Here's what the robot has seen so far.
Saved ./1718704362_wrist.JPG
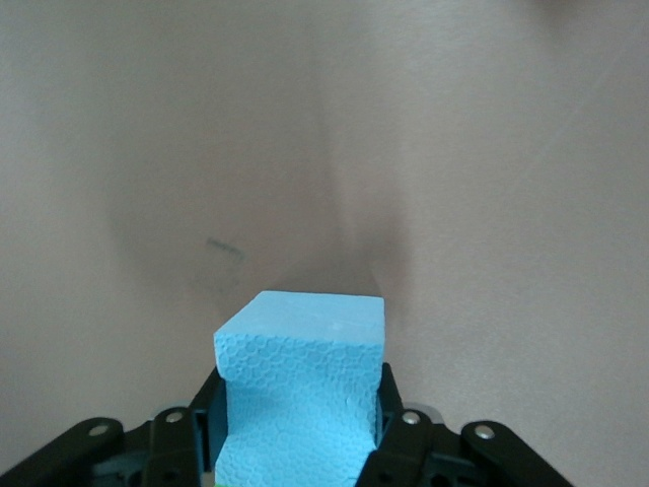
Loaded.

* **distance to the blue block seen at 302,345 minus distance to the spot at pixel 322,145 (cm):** -5.3
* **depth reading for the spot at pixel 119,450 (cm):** 10.7
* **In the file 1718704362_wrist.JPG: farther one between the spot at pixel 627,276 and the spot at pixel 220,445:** spot at pixel 627,276
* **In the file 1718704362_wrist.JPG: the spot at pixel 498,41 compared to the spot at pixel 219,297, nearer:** spot at pixel 498,41
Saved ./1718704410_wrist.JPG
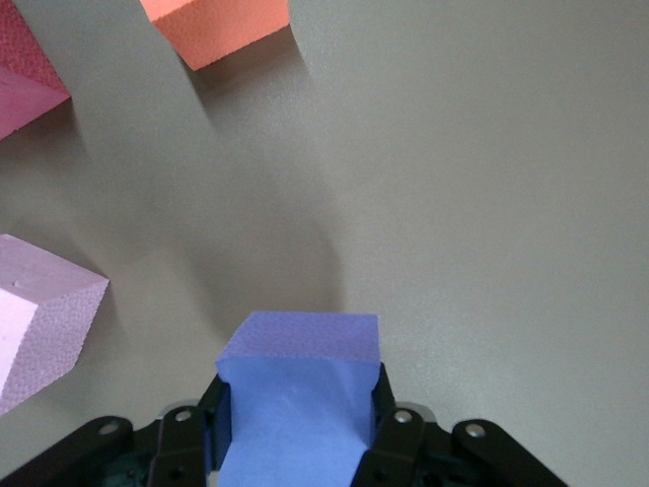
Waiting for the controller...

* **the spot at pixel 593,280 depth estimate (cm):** 23.4
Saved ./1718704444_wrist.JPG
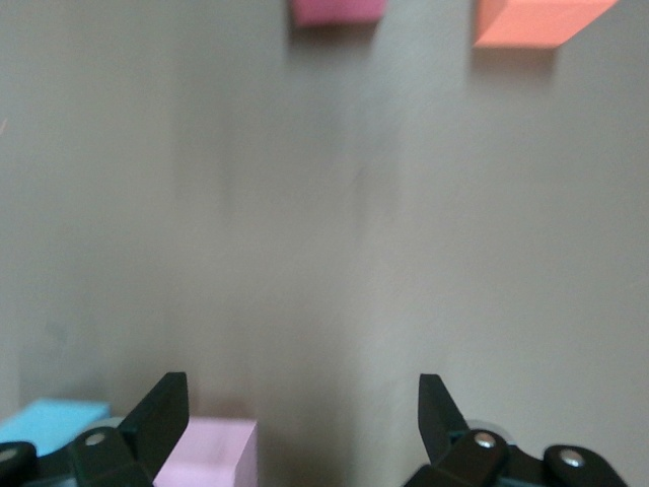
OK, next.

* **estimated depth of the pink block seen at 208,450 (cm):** 26.8
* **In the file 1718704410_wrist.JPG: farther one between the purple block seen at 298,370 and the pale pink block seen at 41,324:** pale pink block
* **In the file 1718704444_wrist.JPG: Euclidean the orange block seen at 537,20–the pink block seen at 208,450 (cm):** 35.5
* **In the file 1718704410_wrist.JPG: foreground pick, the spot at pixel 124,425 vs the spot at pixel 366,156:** spot at pixel 124,425
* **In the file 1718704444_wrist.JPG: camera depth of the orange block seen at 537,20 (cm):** 24.4
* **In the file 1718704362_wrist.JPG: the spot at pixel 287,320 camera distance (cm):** 14.7
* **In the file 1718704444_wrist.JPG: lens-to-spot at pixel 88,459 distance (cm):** 9.6
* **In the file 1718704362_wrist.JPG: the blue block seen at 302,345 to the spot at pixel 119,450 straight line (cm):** 5.9
